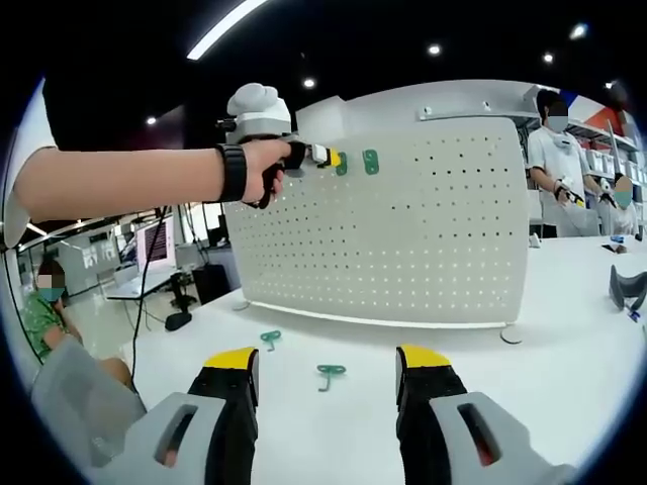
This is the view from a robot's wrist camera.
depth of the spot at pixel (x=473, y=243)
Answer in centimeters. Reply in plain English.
From where the picture was taken, the spot at pixel (x=473, y=243) is about 29.1 centimeters away.
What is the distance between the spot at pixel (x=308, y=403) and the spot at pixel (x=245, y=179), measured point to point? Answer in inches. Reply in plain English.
distance from the spot at pixel (x=308, y=403) to the spot at pixel (x=245, y=179) is roughly 11.3 inches
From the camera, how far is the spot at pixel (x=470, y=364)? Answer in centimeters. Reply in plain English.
The camera is separated from the spot at pixel (x=470, y=364) by 23.5 centimeters.
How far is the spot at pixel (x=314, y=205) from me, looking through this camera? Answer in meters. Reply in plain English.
Looking through the camera, the spot at pixel (x=314, y=205) is about 0.422 meters away.
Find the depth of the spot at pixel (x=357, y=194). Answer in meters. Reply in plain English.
From where the picture was taken, the spot at pixel (x=357, y=194) is about 0.373 meters away.
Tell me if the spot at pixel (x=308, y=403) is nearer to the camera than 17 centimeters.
no
